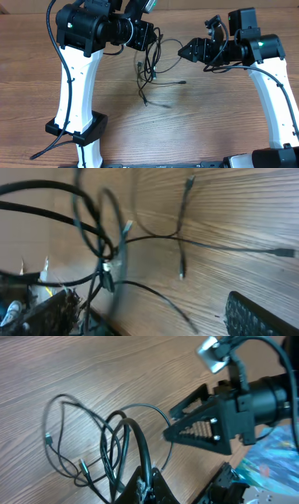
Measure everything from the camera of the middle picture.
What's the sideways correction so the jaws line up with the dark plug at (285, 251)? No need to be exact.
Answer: 20 centimeters to the right
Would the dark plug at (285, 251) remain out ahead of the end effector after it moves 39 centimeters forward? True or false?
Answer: false
